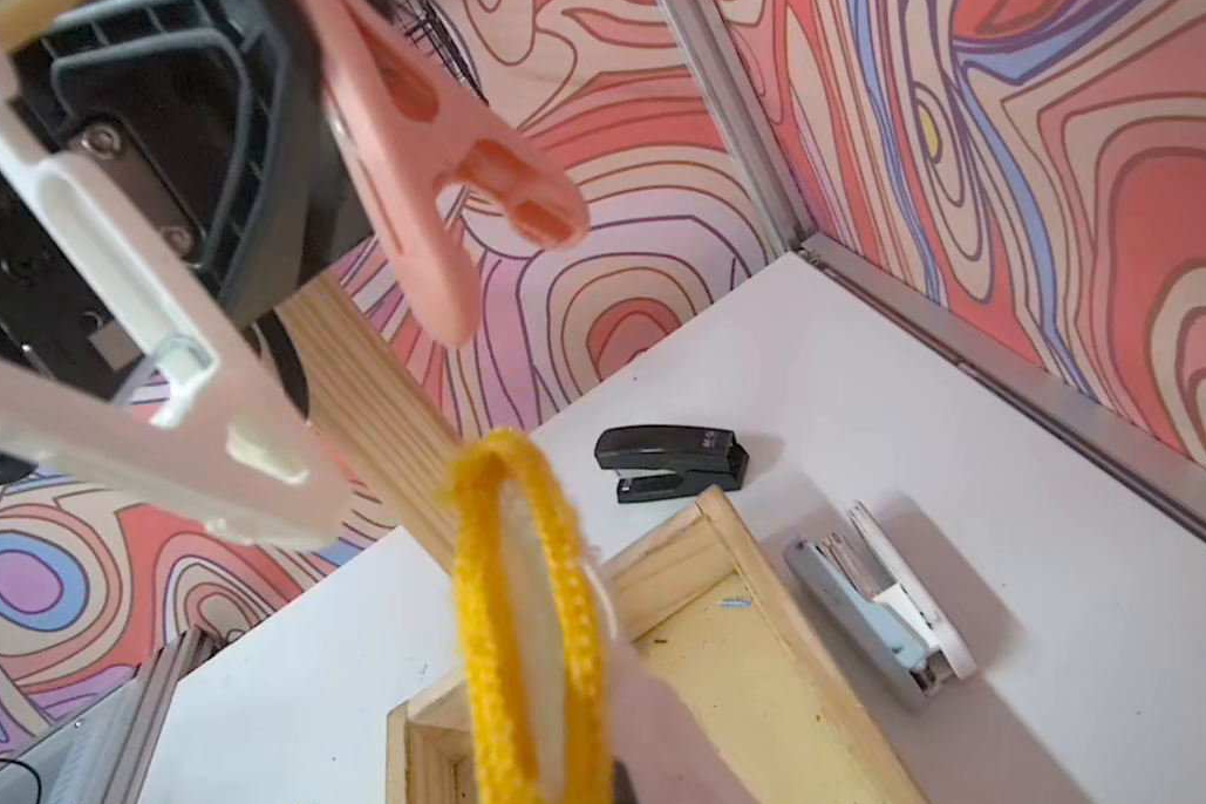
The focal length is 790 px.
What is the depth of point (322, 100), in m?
0.126
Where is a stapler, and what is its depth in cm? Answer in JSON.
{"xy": [866, 585], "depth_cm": 39.2}
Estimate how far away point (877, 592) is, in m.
0.387
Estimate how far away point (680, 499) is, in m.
0.561
